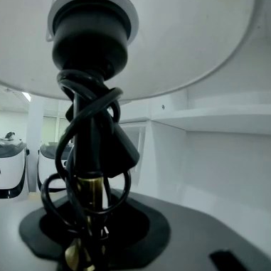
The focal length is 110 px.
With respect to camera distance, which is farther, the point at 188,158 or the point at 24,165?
the point at 24,165

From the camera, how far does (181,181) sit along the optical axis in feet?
1.499

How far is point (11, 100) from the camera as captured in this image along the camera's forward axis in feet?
7.159

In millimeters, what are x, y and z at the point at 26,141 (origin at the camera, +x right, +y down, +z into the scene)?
(-1479, 85, 996)

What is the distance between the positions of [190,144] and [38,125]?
181.3cm

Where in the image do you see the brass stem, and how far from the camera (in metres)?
[87, 196], 0.068 metres

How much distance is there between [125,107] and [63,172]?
0.342 metres

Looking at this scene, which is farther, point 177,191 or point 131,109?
point 177,191

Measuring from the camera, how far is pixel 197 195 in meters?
0.399

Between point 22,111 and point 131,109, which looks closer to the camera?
point 131,109

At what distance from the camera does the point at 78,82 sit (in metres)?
0.063

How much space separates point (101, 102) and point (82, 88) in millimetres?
17

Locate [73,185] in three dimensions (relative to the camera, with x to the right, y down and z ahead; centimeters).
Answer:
(-4.4, 3.8, 6.5)

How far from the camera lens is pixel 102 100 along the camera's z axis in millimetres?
66

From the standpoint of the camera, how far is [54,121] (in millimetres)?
3756

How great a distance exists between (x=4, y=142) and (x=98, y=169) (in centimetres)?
115.6

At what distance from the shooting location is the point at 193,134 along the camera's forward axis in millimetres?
451

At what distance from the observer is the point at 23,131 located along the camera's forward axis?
2.945 m
